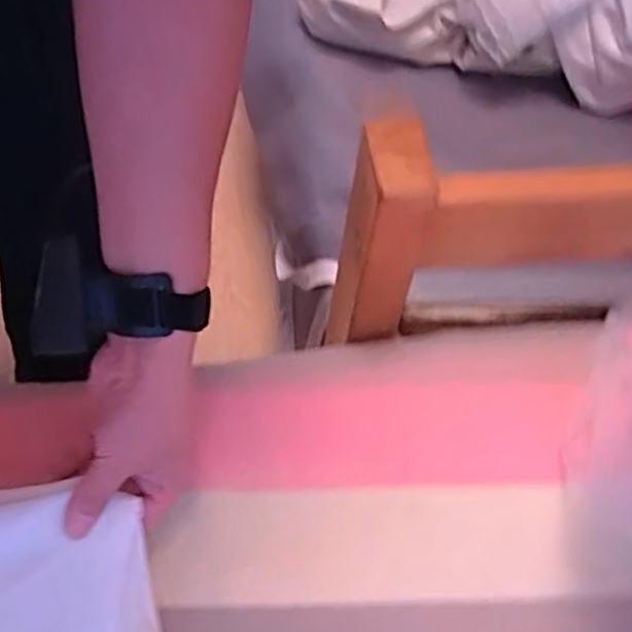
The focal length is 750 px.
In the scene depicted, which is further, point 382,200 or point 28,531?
point 382,200

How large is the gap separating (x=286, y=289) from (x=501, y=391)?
0.437 meters

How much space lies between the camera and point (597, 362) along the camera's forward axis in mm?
604

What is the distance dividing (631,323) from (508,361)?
10.4cm

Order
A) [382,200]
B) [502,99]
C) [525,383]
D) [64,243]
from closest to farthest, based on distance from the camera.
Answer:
[64,243]
[382,200]
[525,383]
[502,99]

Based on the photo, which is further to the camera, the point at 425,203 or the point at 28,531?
the point at 425,203

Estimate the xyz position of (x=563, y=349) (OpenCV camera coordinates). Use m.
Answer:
(0.201, 0.028, 0.624)

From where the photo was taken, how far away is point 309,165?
0.847 metres

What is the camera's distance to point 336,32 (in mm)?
883

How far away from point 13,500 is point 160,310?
14.8 centimetres

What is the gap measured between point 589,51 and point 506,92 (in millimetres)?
96

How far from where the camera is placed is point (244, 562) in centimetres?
53.6

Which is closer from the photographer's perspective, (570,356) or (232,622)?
(232,622)

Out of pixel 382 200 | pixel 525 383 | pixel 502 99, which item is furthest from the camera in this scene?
pixel 502 99

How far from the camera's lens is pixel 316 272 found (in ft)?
2.581

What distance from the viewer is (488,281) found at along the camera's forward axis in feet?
2.434

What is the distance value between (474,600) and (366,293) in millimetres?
236

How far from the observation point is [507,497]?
56.0 cm

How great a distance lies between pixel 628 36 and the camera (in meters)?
0.803

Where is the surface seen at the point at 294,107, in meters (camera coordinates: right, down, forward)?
(-0.025, -0.237, 0.872)

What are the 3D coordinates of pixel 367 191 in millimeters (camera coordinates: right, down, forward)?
(36, -86, 536)

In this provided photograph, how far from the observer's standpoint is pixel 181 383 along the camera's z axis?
45.1 cm

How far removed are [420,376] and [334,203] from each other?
9.81 inches
